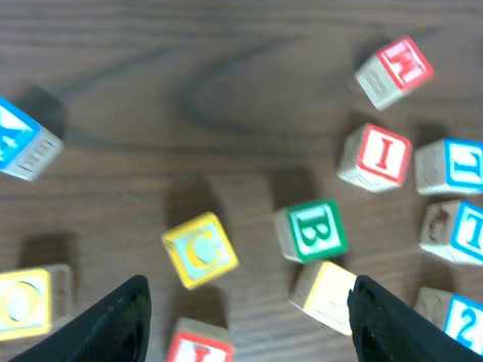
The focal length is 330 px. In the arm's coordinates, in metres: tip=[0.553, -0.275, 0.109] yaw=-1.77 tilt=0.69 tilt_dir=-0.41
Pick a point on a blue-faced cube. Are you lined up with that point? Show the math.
Blue-faced cube: at (2, 135)
Going straight down, the gripper lands at: (219, 276)
Offset right in the image ≈ -0.113 m
Offset up in the image ≈ 0.069 m
Image right, in the arm's axes = (cos(yaw), sin(yaw)) = (cos(-1.77), sin(-1.77)) = (-0.198, -0.980)
Image up, in the arm's axes = (-sin(yaw), cos(yaw)) = (0.980, -0.198)
Move = offset right × image right + offset up × image up = -0.113 × (-0.198, -0.980) + 0.069 × (0.980, -0.198) = (0.090, 0.097) m
Target = tip + move = (0.553, -0.275) + (0.090, 0.097) = (0.643, -0.178) m
Length of the move = √(0.090² + 0.097²) = 0.132 m
Lined up (within 0.02 m)? 0.132 ≥ 0.02, so no
